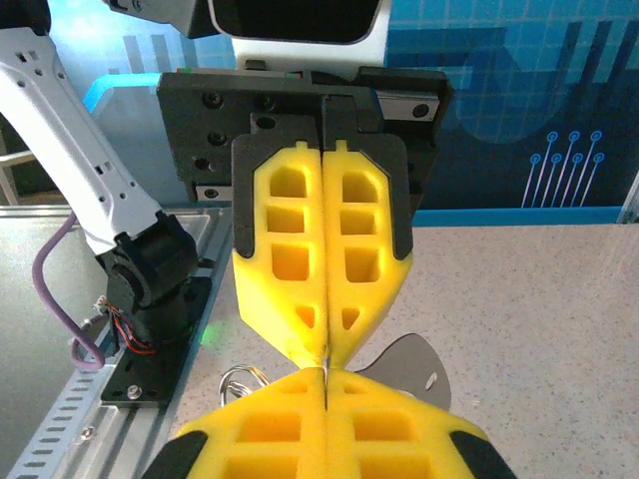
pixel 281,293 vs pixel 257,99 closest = Pixel 281,293
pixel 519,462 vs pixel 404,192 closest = Pixel 404,192
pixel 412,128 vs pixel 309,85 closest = Pixel 309,85
